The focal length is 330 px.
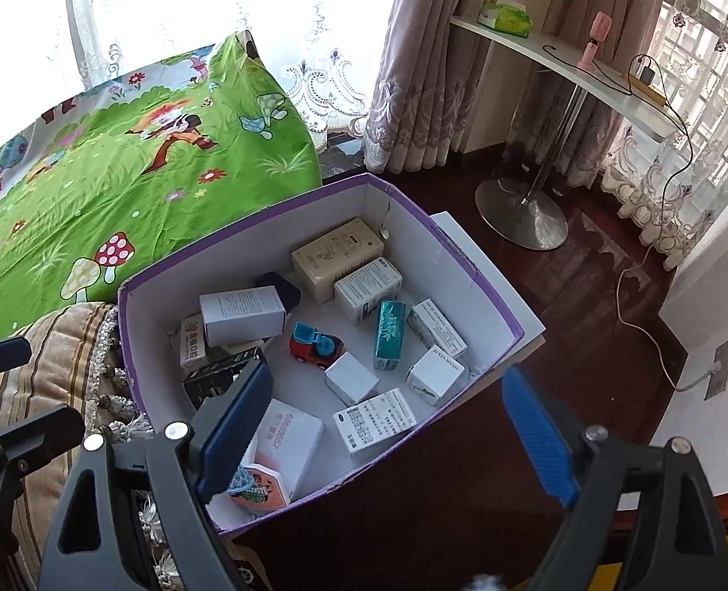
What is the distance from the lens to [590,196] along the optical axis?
1257mm

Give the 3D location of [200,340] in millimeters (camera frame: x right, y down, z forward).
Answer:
(-173, 49, 314)

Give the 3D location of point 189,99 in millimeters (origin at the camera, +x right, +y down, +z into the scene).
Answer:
(-344, -364, 483)

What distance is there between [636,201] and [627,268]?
12.02 inches

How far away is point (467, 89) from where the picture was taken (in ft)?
3.212

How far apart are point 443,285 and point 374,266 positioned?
0.268ft

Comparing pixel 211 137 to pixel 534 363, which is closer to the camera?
pixel 211 137

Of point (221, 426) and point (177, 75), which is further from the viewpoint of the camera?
point (177, 75)

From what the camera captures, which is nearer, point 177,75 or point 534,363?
point 177,75

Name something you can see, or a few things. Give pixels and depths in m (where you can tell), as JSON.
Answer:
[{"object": "black carton", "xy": [217, 376], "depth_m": 0.279}, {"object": "wall socket", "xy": [717, 368]}, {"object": "metal stand", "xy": [522, 208], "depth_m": 1.184}, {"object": "beige carton", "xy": [338, 256], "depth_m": 0.360}, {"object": "teal carton", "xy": [389, 333], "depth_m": 0.338}]

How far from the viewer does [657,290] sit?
1023 millimetres

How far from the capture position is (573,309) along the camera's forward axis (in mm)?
983

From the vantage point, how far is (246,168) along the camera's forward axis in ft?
1.154

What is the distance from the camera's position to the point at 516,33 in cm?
62.2

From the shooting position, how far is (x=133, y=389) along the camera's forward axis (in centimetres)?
20.7

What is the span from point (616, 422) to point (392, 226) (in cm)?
97.0

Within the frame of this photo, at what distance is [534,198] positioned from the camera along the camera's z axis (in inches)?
44.38

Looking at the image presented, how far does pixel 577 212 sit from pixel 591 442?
5.174 feet
